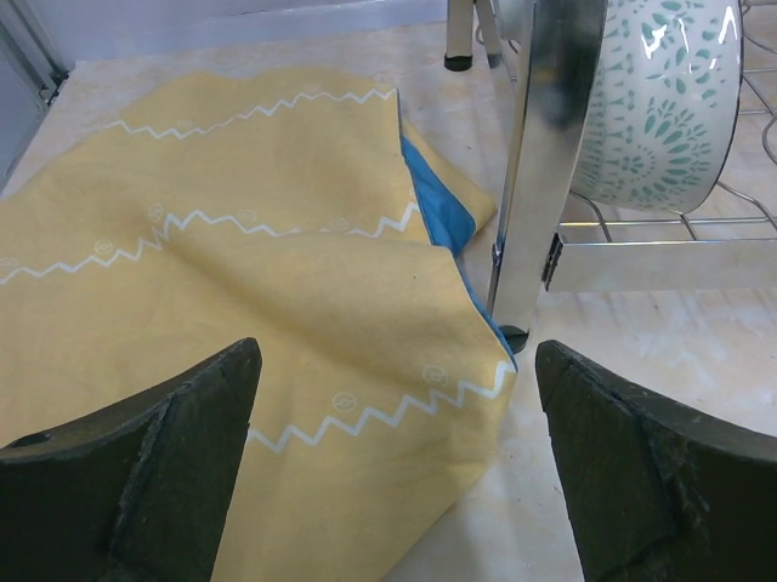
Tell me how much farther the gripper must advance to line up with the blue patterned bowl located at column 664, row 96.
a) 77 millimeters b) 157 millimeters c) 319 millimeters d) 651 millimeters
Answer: a) 77 millimeters
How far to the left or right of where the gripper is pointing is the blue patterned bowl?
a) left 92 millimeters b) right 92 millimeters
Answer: b) right 92 millimeters
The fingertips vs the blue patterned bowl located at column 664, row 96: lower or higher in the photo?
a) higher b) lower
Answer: b) lower
